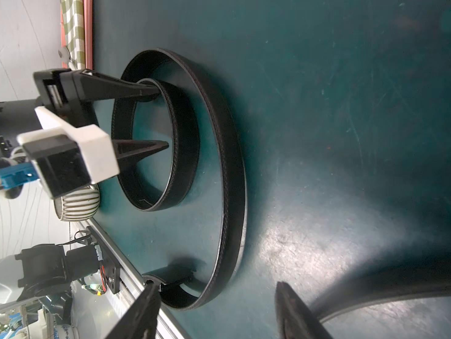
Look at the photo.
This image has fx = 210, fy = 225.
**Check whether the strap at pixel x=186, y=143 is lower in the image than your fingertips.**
No.

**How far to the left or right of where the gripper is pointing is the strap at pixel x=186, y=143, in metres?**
0.026 m left or so.

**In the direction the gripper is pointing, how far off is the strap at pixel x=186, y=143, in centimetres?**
About 16.0 cm along the axis.

